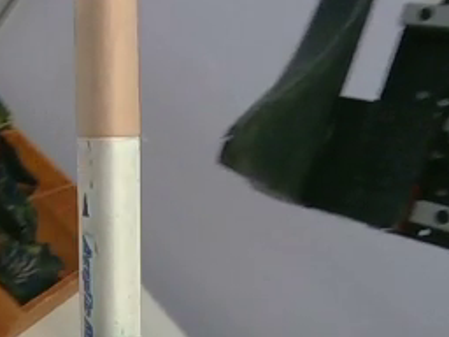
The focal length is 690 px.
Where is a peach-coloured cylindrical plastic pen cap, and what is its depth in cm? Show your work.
Location: (107, 76)
Opposite edges: (76, 56), (137, 56)
Size in pixels = 137 - 76 = 61 px
Physical size ≈ 1.2 cm
Distance = focal length · physical size / size in pixels = 690 · 1.2 / 61 = 13.6 cm
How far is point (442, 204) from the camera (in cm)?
27.7
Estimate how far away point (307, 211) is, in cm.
75.9
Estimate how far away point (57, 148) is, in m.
0.890
